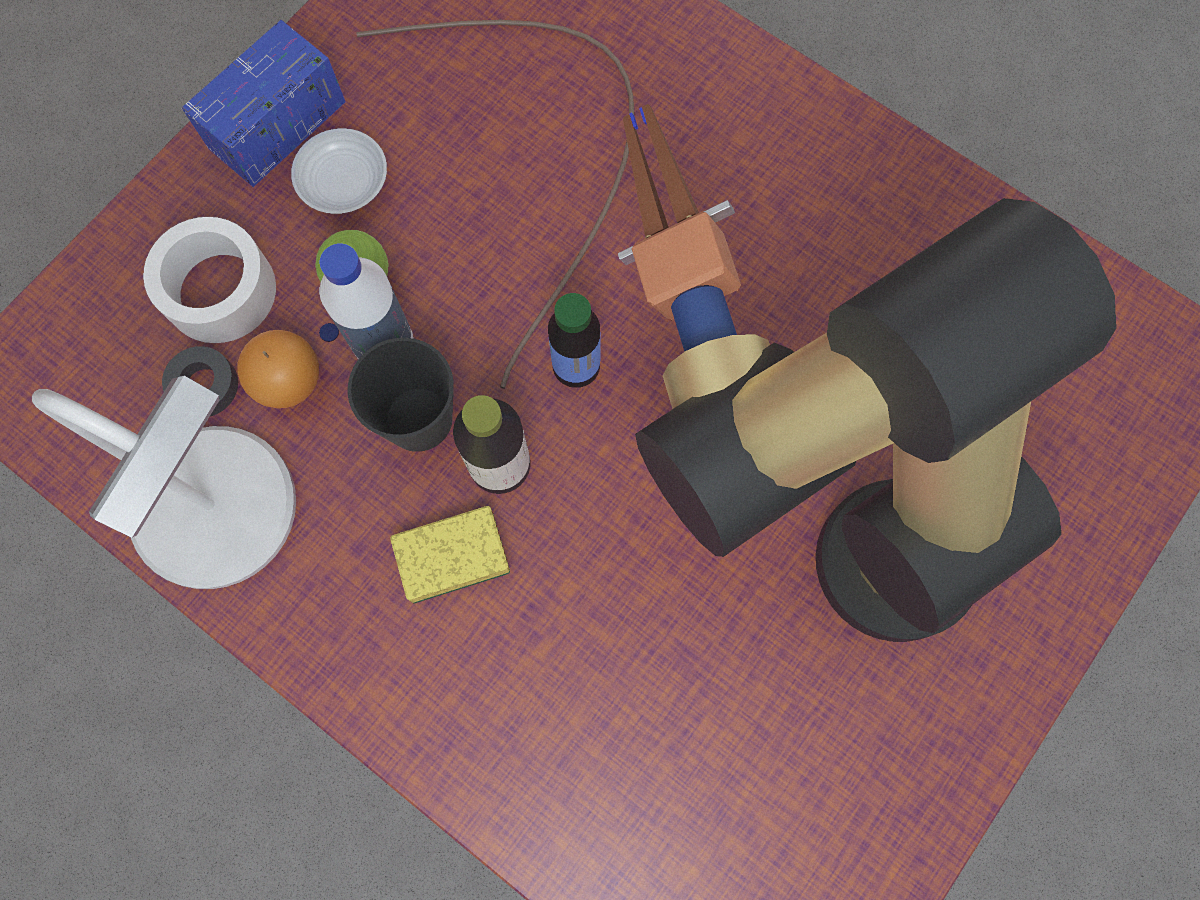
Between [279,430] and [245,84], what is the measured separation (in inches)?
12.80

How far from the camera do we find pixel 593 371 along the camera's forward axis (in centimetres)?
94.9

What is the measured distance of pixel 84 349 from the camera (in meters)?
0.982

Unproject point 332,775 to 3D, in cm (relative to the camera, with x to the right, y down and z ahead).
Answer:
(-38.5, 46.9, 150.5)

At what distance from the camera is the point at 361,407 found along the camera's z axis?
2.927ft

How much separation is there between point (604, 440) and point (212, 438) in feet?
1.158

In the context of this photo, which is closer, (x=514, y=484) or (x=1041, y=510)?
(x=1041, y=510)

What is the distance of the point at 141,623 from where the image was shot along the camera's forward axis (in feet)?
5.127

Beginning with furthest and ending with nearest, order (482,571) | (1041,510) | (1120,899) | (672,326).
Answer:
(1120,899)
(672,326)
(482,571)
(1041,510)

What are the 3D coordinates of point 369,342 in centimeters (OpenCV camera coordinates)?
(-20.0, -9.3, 90.8)

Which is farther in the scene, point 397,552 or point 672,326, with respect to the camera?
point 672,326

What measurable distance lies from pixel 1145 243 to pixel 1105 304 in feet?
4.444

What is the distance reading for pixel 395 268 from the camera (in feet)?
3.293

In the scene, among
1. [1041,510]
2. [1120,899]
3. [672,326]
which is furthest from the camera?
[1120,899]

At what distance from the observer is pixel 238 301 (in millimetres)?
943

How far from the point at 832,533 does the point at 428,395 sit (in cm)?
38.4

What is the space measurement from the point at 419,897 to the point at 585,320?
0.983m

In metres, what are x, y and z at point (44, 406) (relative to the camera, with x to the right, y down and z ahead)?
(-0.298, -0.023, 0.560)

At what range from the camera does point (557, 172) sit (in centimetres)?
103.1

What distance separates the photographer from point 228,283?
3.279 feet

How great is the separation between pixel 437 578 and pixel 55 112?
1384 mm

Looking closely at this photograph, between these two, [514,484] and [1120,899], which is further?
[1120,899]

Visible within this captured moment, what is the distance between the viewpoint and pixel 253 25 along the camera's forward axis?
184.0 centimetres
